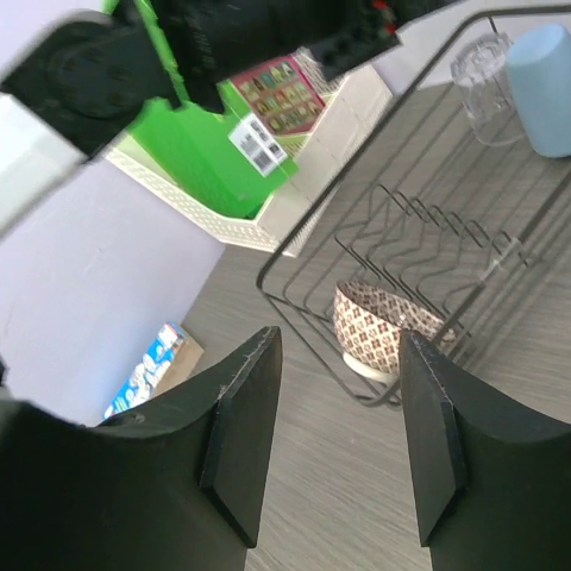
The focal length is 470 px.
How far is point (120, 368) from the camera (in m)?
0.805
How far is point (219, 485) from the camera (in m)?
0.078
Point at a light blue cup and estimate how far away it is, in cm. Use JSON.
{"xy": [557, 94], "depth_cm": 41.3}
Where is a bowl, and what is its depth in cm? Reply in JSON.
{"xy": [372, 315], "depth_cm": 36.6}
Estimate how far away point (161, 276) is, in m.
0.829
